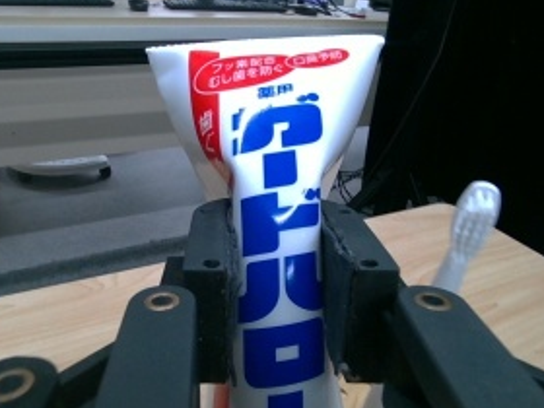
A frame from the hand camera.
What's the depth of the tube at (278, 271) in this frame in m? Just the number.
=> 0.089
is the spot at (113, 125) behind the spot at (323, 28) depth-wise
(Y/N)
=> N
Which is the more faraway one, the spot at (432, 92) or the spot at (288, 239)?
=> spot at (432, 92)
What's the depth to the spot at (45, 309) in m? Just the number.
=> 0.362
